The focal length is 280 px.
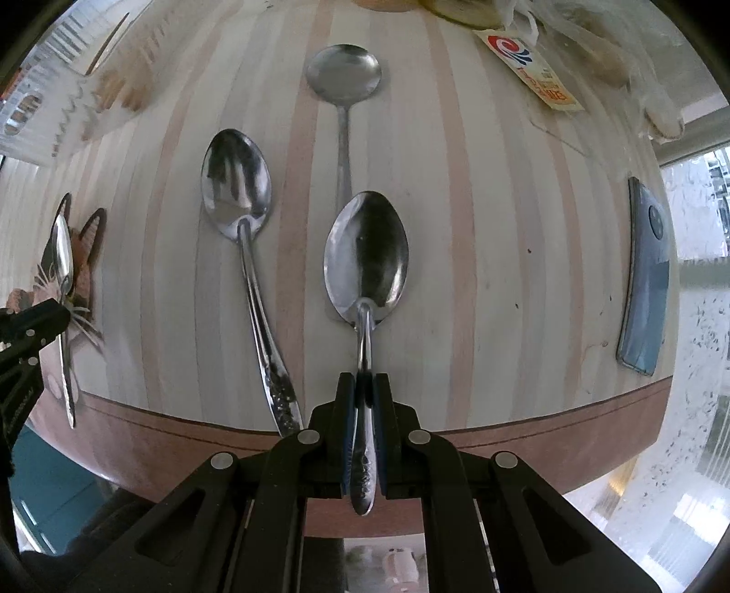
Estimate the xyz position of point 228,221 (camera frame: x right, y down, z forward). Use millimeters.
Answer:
(-70, -47, 123)

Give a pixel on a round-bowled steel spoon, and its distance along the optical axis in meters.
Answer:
[343, 73], 0.122 meters

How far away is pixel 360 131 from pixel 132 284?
0.505 feet

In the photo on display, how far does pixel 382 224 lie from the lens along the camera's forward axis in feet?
0.412

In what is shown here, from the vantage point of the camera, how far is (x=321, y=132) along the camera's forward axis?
0.127m

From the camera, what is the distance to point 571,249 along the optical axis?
0.142 metres

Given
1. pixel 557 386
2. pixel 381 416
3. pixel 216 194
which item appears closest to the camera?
pixel 381 416

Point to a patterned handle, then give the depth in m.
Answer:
(280, 391), 0.128 m

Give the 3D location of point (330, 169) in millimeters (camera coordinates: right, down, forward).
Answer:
(-20, -74, 130)

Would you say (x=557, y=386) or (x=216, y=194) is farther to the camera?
(x=557, y=386)

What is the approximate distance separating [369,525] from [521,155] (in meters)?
0.256

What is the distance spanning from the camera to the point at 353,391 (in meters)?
0.109

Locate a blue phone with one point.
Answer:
(646, 278)

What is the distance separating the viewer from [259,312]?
0.414 feet

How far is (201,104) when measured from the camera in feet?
0.378

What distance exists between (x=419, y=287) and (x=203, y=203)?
0.122m

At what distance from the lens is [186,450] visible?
0.426ft

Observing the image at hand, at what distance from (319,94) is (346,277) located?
0.366ft

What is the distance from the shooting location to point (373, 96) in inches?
4.98
